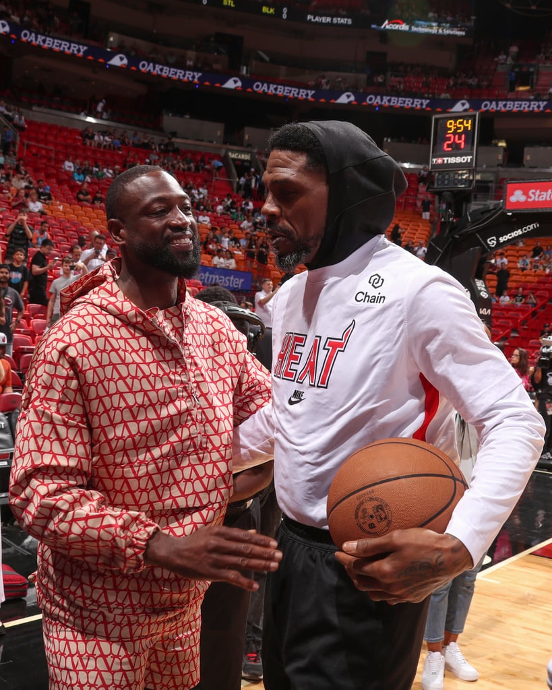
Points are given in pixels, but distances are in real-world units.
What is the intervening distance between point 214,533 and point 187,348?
56 centimetres

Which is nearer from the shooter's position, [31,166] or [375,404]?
[375,404]

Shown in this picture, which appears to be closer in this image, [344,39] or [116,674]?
[116,674]

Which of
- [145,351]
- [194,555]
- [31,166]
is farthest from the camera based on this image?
[31,166]

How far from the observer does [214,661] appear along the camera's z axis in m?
2.44

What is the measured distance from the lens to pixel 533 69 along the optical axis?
993 inches

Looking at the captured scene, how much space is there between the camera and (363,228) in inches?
69.2

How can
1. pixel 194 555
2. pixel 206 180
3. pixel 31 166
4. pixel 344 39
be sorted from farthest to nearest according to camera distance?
pixel 344 39 → pixel 206 180 → pixel 31 166 → pixel 194 555

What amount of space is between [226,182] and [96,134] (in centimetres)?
456

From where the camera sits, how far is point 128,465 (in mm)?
1675

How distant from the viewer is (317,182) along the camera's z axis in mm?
1706

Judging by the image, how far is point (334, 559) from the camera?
160 centimetres

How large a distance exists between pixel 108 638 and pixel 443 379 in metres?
0.97

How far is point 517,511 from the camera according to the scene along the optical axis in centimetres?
714

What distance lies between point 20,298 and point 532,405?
8126 mm

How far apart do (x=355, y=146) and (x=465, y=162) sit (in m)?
7.37

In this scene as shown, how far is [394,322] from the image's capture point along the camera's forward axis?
157cm

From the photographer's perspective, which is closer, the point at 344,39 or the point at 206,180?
the point at 206,180

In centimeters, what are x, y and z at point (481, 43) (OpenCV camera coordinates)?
(811, -1189, 2747)

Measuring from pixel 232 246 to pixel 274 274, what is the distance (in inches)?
69.3

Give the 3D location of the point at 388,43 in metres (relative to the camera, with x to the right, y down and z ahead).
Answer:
(4.41, -11.80, 27.27)

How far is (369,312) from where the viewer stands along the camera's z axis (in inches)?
63.9

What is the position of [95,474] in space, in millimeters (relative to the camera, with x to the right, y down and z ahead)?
(-436, 311, 1680)
